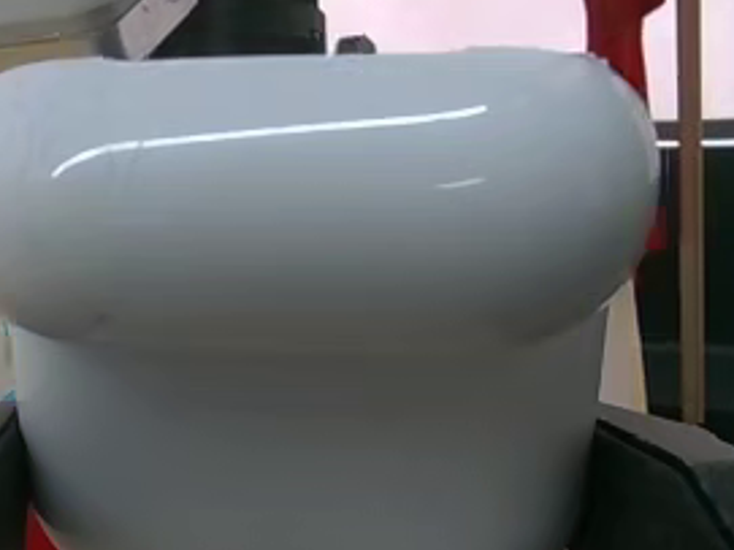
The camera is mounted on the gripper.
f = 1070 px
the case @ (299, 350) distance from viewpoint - 0.079 m
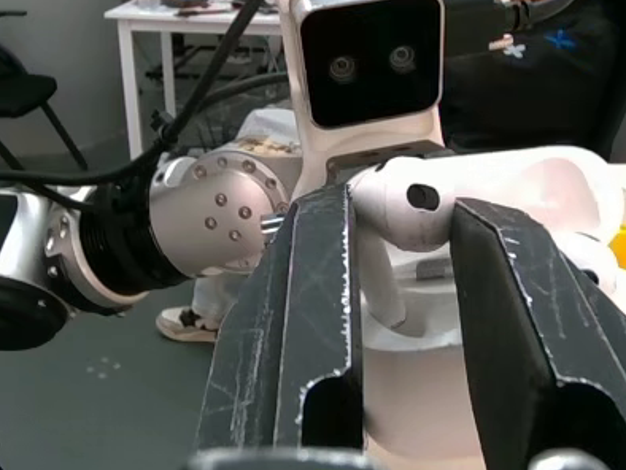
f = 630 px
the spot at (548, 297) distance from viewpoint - 0.067 m
